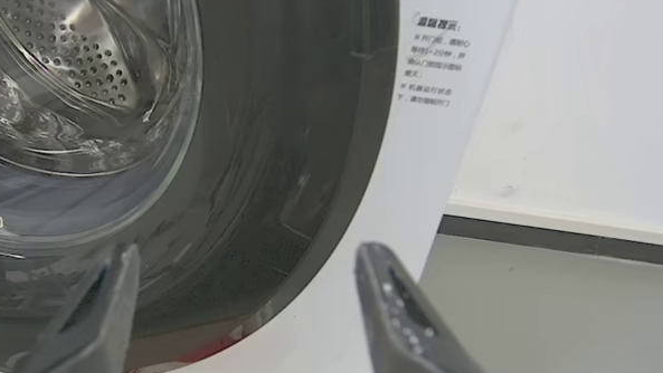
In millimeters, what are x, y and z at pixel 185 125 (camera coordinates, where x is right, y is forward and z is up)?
(-87, 321, 37)

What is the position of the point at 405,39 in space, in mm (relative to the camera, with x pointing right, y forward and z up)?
(37, 305, 77)

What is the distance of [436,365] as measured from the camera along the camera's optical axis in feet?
0.261

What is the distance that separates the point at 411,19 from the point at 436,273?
29.65 inches

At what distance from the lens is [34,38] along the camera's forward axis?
373 mm

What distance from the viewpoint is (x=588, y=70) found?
0.928 metres

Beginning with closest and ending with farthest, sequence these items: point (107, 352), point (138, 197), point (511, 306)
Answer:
1. point (107, 352)
2. point (138, 197)
3. point (511, 306)

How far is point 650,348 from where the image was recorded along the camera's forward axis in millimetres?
910

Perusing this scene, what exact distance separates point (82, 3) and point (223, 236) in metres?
0.188

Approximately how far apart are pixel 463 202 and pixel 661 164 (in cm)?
31.8

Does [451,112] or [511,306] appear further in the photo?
[511,306]

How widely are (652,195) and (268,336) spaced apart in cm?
86.9

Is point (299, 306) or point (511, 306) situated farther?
point (511, 306)

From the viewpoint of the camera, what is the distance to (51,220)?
37.9 centimetres

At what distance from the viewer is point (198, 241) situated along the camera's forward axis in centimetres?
32.4

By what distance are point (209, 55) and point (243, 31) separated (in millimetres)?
26

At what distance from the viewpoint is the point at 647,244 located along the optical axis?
43.27 inches

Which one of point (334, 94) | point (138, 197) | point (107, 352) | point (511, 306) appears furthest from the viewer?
point (511, 306)

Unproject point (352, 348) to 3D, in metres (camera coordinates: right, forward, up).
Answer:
(0.016, 0.428, -0.127)

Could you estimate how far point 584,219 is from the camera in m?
1.073

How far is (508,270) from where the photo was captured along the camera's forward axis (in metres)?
1.038

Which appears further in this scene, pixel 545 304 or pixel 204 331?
pixel 545 304

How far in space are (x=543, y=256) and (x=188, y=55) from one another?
0.938 m
